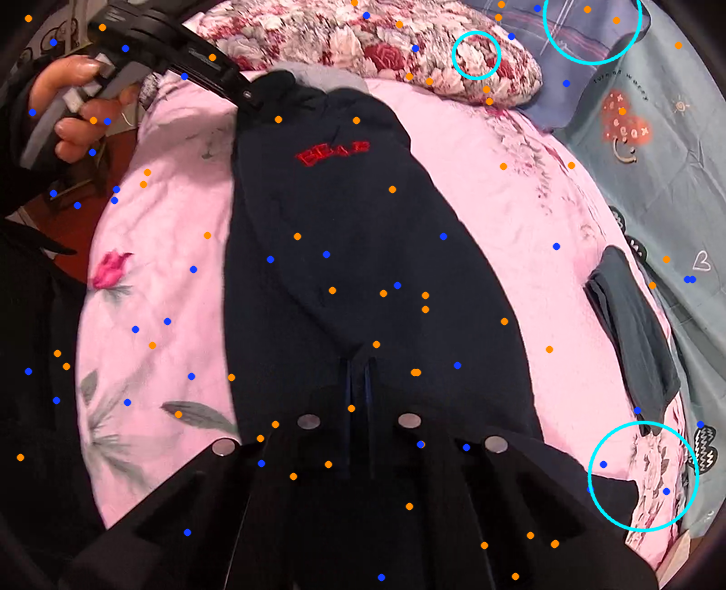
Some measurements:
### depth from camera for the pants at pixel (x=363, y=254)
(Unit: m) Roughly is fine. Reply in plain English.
That's 0.15 meters.

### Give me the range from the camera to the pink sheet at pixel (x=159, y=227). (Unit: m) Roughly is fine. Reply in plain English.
Depth: 0.14 meters.

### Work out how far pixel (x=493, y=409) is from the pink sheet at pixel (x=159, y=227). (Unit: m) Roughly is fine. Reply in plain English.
Somewhere around 0.22 meters.

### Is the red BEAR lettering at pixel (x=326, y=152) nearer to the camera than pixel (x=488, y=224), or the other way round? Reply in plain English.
The red BEAR lettering at pixel (x=326, y=152), it seems.

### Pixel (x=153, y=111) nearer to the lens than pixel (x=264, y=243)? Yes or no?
no

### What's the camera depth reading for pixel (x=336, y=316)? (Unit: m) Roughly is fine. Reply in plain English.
It's roughly 0.13 meters from the lens.

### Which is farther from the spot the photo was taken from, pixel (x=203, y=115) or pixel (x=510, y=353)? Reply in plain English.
Pixel (x=203, y=115), I'd say.

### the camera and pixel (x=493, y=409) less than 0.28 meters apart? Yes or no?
yes

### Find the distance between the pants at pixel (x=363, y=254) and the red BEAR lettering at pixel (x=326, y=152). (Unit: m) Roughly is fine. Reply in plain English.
The distance is about 0.09 meters.

